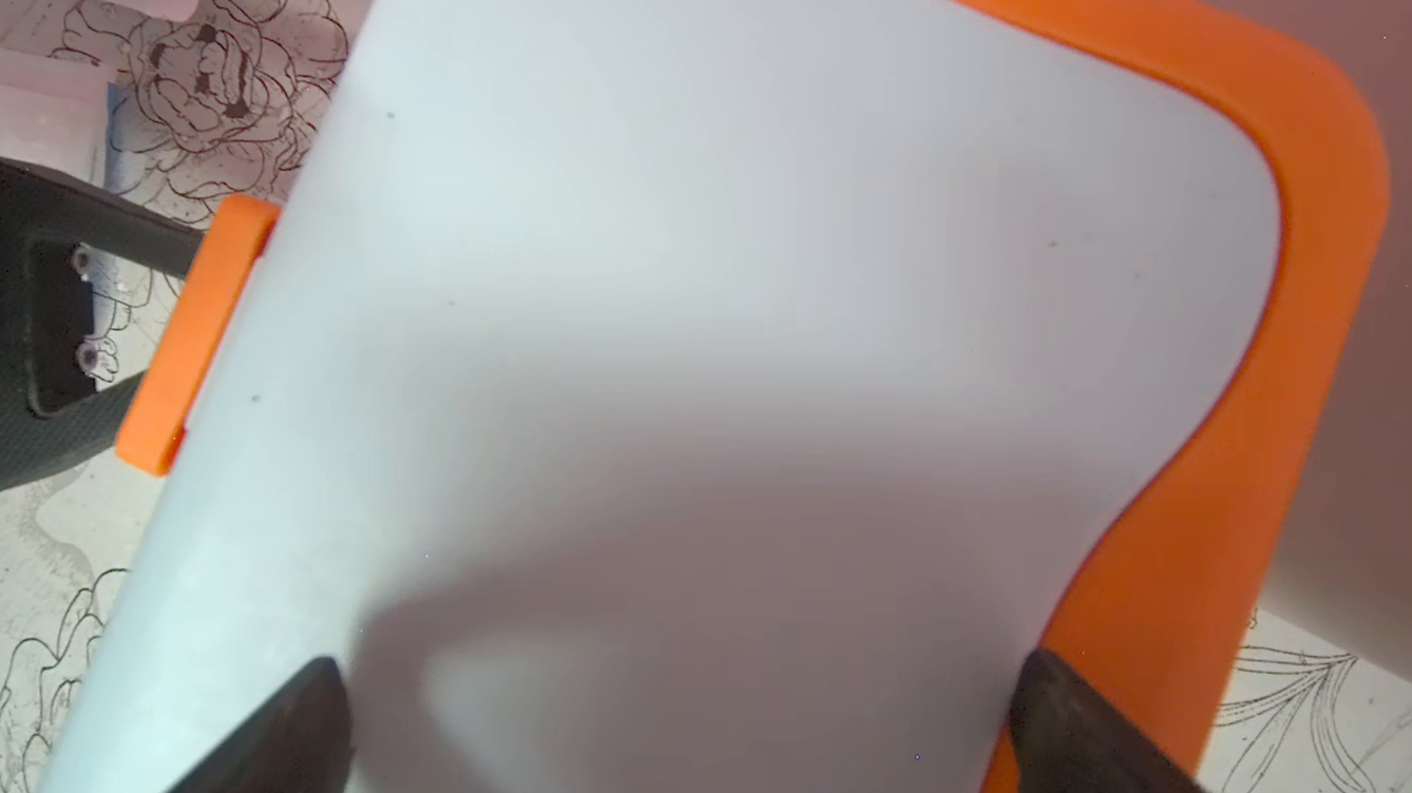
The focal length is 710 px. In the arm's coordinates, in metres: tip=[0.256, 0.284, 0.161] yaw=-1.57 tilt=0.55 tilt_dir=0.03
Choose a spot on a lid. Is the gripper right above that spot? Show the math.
Lid: pixel (723, 223)
Where the gripper would land: (680, 688)
Gap right in the picture ≈ 0.005 m
Gap up in the picture ≈ 0.061 m
Picture right, in the arm's axes = (cos(yaw), sin(yaw)) = (cos(-1.57), sin(-1.57)) = (0.001, -1.000)
Picture up, in the arm's axes = (-sin(yaw), cos(yaw)) = (1.000, 0.001)
Move = gap right * picture right + gap up * picture up = 0.005 * (0.001, -1.000) + 0.061 * (1.000, 0.001) = (0.061, -0.005) m
New position = tip + move = (0.256, 0.284) + (0.061, -0.005) = (0.317, 0.279) m
Distance to move = sqrt(0.061^2 + (-0.005)^2) = 0.061 m
Lined up (within 0.02 m)? 0.061 >= 0.02, so no
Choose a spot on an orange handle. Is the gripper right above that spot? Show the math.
Orange handle: pixel (1331, 193)
Where the gripper would land: (680, 688)
Gap right in the picture ≈ 0.094 m
Gap up in the picture ≈ 0.067 m
Picture right, in the arm's axes = (cos(yaw), sin(yaw)) = (cos(-1.57), sin(-1.57)) = (0.001, -1.000)
Picture up, in the arm's axes = (-sin(yaw), cos(yaw)) = (1.000, 0.001)
Move = gap right * picture right + gap up * picture up = 0.094 * (0.001, -1.000) + 0.067 * (1.000, 0.001) = (0.067, -0.094) m
New position = tip + move = (0.256, 0.284) + (0.067, -0.094) = (0.323, 0.190) m
Distance to move = sqrt(0.067^2 + (-0.094)^2) = 0.115 m
Lined up (within 0.02 m)? 0.115 >= 0.02, so no
